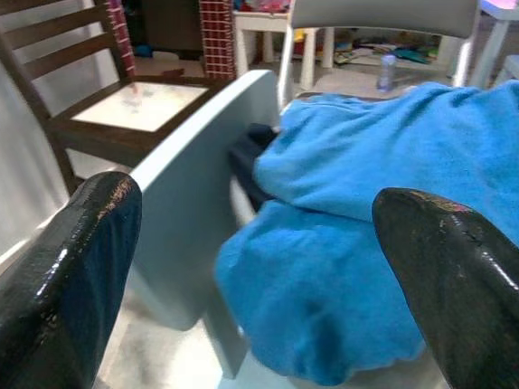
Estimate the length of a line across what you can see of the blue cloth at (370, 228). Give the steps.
Physical span ≈ 22.2 cm
Opposite edges: (370, 103), (370, 368)
Span in the image = 368 - 103 = 265 px
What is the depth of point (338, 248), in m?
0.258
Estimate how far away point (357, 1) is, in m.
0.898
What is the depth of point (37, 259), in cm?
6.1
